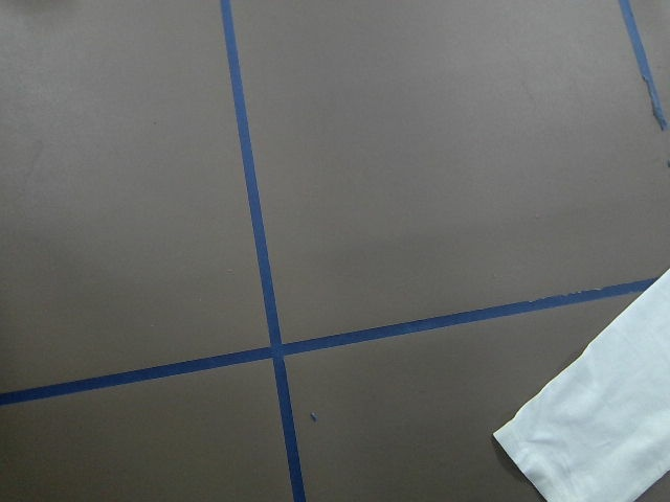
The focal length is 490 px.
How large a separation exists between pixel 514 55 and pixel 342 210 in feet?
0.759

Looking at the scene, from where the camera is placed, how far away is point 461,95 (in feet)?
1.547

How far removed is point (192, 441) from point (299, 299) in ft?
0.500

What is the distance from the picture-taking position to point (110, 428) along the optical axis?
41.8cm

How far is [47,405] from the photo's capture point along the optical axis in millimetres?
420

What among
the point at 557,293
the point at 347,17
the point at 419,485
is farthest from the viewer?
the point at 347,17

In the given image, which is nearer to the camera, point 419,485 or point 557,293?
point 419,485

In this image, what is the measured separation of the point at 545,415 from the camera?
42.6 centimetres

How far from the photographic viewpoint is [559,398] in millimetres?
428

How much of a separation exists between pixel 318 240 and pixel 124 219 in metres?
0.179

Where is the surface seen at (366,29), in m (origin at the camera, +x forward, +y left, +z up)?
(0.480, -0.031, 0.221)

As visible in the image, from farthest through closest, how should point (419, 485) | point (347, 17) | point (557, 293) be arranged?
point (347, 17)
point (557, 293)
point (419, 485)

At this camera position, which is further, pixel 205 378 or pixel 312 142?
pixel 312 142

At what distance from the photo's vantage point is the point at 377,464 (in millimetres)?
418

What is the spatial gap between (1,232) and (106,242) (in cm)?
9.6

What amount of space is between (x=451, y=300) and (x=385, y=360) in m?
0.081

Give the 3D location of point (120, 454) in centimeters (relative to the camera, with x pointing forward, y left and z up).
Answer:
(41.5, 18.3, -17.2)

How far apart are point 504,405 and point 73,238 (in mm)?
413

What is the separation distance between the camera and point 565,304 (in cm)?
44.3

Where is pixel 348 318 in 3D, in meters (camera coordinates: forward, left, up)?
(0.437, -0.011, -0.058)

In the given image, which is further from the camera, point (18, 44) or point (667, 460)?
point (18, 44)

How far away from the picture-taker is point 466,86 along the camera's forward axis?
47.3cm

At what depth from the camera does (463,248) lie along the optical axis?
0.449 m
